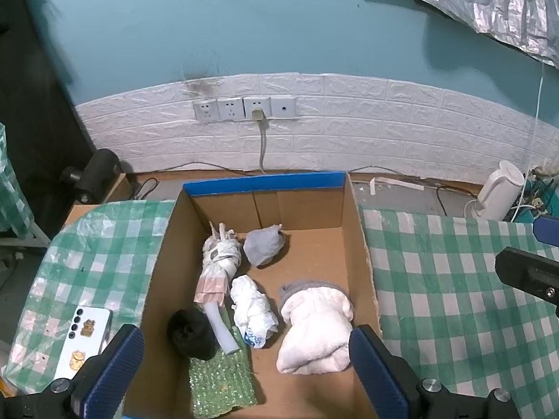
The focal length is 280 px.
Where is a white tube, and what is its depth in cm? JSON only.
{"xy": [221, 329], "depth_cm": 32.3}
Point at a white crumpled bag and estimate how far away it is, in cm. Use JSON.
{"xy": [253, 311], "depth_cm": 31.3}
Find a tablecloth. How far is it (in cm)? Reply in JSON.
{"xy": [453, 307], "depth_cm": 32.5}
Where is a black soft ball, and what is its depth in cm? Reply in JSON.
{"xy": [191, 334], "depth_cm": 30.4}
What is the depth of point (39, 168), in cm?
76.1
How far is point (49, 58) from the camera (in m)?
0.64
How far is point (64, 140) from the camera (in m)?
0.84
